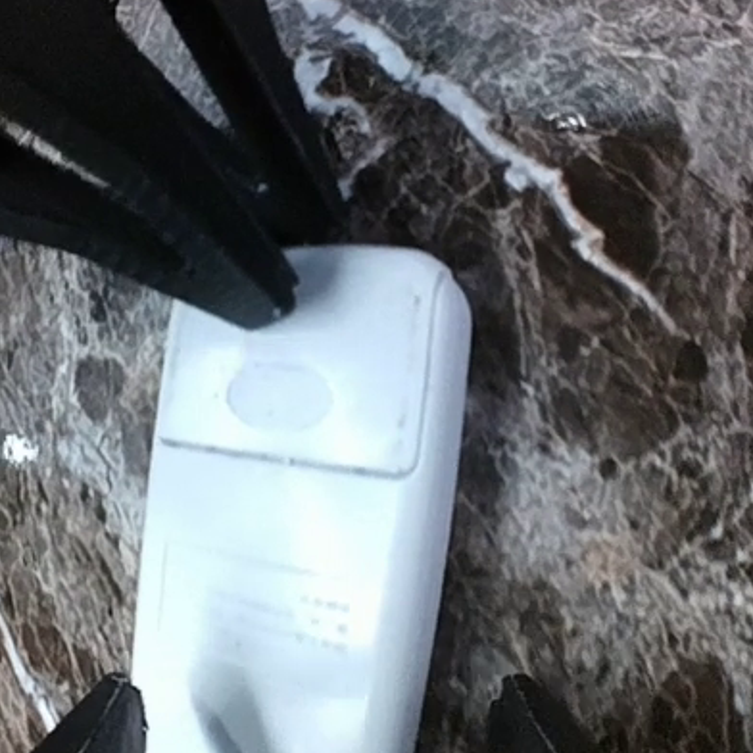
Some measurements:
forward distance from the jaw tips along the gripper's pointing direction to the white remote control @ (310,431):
0.024 metres
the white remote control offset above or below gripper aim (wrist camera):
up: 0.037 metres
